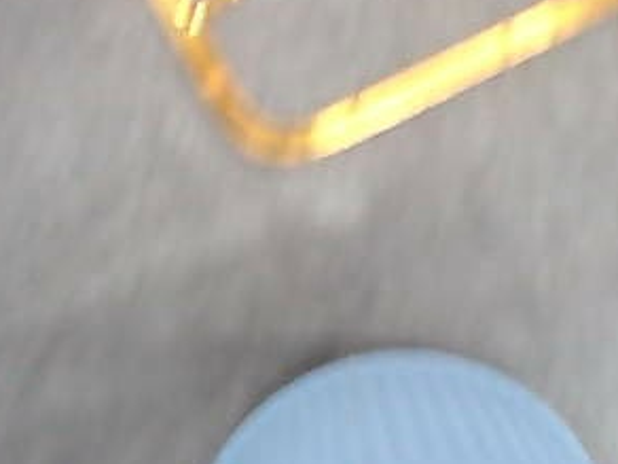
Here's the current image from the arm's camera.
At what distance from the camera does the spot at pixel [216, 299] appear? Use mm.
approx. 200 millimetres

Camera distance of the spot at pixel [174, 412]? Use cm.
approx. 19.6 centimetres

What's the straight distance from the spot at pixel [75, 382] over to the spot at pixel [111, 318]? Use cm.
approx. 1.4 centimetres

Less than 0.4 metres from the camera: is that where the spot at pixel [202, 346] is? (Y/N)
Y

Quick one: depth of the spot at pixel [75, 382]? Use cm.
approx. 19.7 centimetres

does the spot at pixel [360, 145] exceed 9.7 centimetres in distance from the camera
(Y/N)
Y

